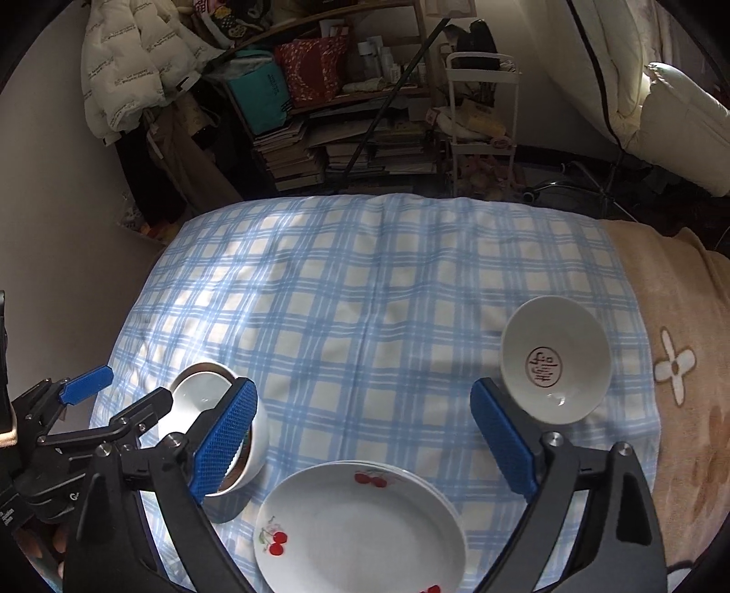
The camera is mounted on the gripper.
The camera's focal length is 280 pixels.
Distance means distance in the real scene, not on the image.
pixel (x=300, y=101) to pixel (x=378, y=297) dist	0.83 m
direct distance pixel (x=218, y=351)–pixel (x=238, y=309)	0.06 m
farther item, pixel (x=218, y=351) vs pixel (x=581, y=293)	pixel (x=218, y=351)
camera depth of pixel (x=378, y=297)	0.32 m
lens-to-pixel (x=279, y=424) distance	0.26 m
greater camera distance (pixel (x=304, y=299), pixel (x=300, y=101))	pixel (x=300, y=101)
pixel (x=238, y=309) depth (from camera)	0.35 m
